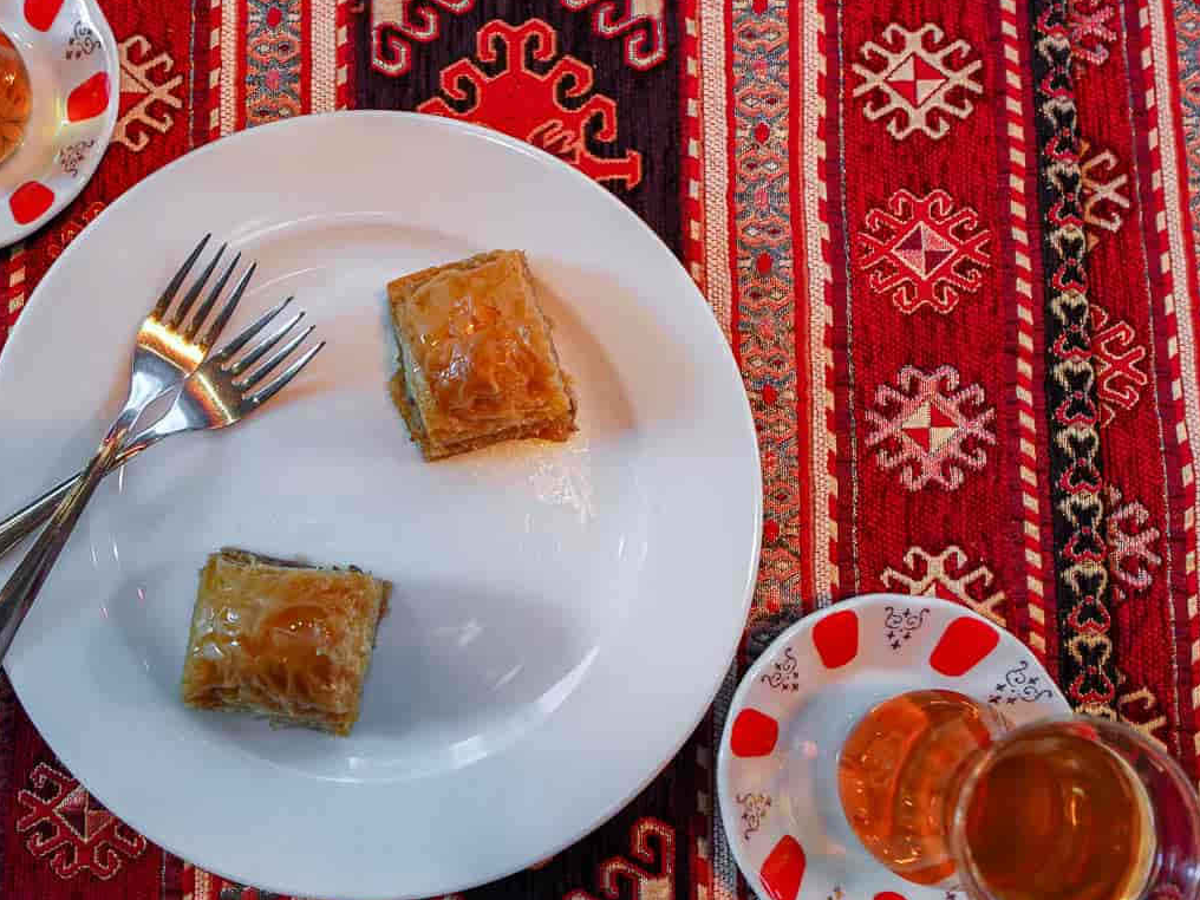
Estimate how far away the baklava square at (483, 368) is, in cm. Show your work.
Edge pixels: (447, 263), (497, 444)
Real size ≈ 6.0 cm
Size in pixels = √((497 - 447)² + (444 - 263)²) = 188 px
Focal length ≈ 1950 px
Depth = focal length · real size / size in pixels = 1950 · 6.0 / 188 = 62.2 cm
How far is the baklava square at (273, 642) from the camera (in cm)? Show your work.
Edge pixels: (190, 622), (372, 657)
Real size ≈ 5.9 cm
Size in pixels = √((372 - 190)² + (657 - 622)²) = 185 px
Depth = focal length · real size / size in pixels = 1950 · 5.9 / 185 = 62.2 cm
